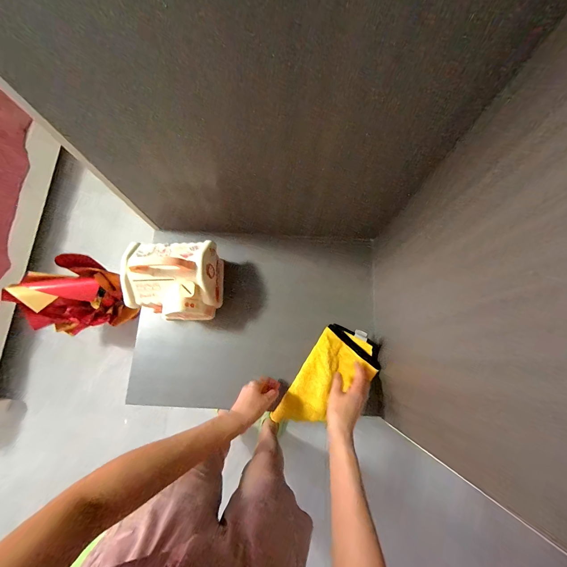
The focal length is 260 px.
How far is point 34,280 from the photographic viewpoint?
3.190 ft

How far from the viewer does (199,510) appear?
1.526 feet

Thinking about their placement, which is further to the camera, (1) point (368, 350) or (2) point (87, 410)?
(2) point (87, 410)

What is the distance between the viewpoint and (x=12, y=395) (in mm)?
1159

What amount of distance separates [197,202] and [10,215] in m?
1.055

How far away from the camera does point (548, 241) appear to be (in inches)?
9.42

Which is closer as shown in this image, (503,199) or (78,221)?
(503,199)

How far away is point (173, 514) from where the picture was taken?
1.432ft

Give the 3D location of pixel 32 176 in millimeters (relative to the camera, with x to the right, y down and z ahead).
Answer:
(-1122, -478, 1181)

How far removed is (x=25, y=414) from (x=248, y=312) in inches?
50.87

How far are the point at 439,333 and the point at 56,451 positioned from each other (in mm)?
1749

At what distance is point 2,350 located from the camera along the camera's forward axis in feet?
3.603

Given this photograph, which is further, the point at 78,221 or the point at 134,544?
the point at 78,221

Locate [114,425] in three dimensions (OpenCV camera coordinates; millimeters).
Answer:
(-883, 741, 1376)

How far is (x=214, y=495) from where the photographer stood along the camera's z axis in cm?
59.2

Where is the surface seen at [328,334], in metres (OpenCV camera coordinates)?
(0.105, 0.118, 0.615)

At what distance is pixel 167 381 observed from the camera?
620mm

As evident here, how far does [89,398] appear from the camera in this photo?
1.313 metres

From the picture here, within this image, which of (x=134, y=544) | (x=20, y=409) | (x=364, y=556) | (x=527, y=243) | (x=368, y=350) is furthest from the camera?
(x=20, y=409)

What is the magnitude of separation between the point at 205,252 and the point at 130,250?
14.9 cm

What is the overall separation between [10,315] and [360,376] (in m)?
1.375

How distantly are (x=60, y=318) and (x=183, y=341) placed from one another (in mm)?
758

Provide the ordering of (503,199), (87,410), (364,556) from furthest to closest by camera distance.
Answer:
1. (87,410)
2. (364,556)
3. (503,199)
